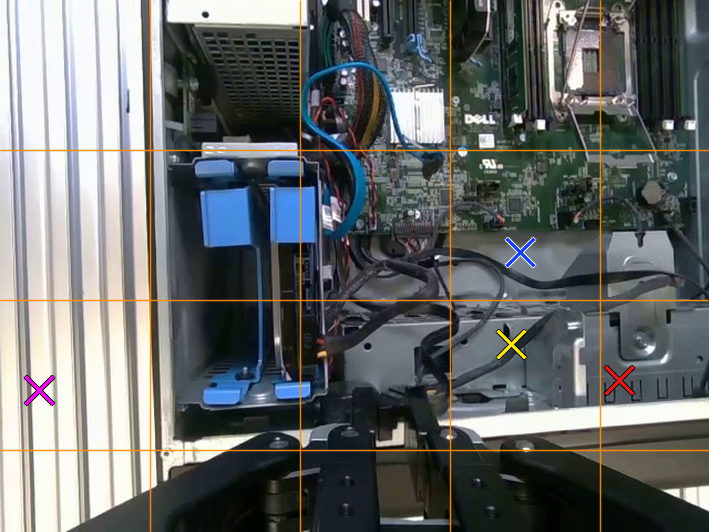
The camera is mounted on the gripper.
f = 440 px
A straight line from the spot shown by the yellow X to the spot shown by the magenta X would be 35.3 centimetres long.
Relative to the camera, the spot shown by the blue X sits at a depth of 38.0 centimetres.
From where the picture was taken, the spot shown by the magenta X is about 33.8 centimetres away.
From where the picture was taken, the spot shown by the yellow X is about 27.9 centimetres away.
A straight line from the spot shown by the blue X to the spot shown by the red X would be 13.2 centimetres long.
